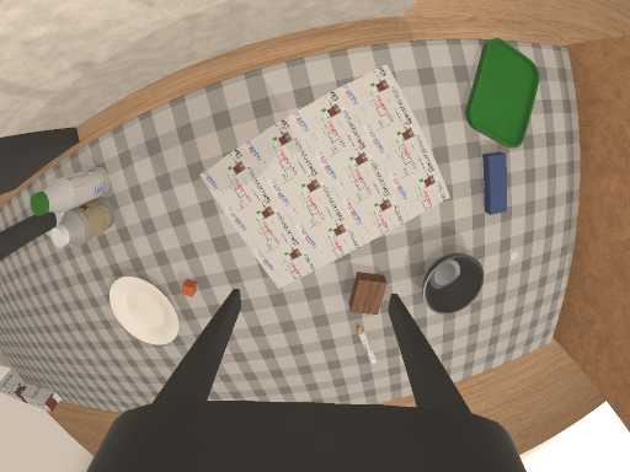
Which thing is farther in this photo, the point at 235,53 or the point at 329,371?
the point at 235,53

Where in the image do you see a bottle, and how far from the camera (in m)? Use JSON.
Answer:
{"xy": [70, 192], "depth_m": 0.282}

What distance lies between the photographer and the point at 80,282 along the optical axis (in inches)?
17.31

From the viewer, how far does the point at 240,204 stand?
1.277ft

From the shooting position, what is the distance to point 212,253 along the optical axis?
16.40 inches

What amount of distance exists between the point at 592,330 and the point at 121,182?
95.6cm

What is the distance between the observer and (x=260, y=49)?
98.0cm

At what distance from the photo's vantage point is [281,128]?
353 mm

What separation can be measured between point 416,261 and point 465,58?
1.044 feet

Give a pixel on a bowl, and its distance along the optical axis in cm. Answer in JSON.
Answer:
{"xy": [452, 283], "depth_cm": 43.5}

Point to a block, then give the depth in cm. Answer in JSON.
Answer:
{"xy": [367, 293], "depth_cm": 41.5}

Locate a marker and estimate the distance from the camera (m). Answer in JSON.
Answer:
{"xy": [367, 346], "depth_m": 0.469}

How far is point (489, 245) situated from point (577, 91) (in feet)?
1.193

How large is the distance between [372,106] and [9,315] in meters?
1.124

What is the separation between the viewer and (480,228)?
40.5cm

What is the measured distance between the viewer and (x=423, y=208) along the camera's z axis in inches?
15.47

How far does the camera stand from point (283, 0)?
65.2 centimetres

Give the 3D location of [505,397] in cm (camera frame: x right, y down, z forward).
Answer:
(167.7, 142.7, 184.0)

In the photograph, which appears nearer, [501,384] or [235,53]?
[235,53]

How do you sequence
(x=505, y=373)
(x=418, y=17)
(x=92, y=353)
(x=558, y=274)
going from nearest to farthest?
(x=558, y=274) → (x=92, y=353) → (x=418, y=17) → (x=505, y=373)

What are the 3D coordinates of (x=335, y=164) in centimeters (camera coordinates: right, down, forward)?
(2.7, -9.6, 37.1)
